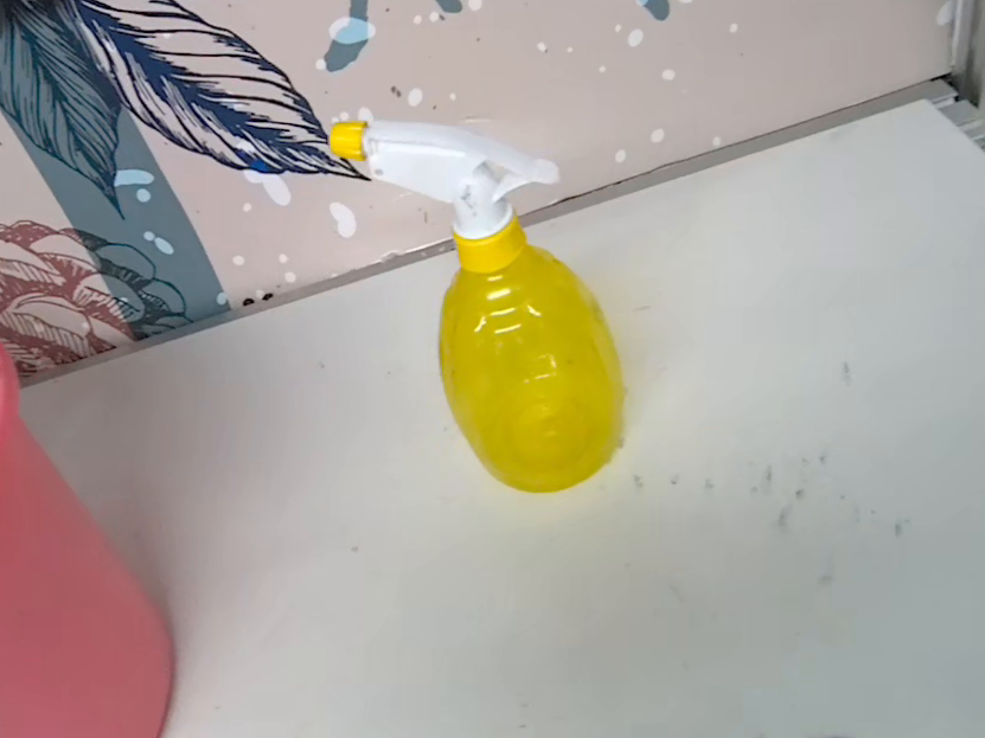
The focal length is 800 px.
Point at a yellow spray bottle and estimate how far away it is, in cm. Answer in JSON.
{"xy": [532, 376], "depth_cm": 36.5}
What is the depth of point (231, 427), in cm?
52.7
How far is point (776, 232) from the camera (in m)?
0.49
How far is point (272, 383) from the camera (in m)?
0.55
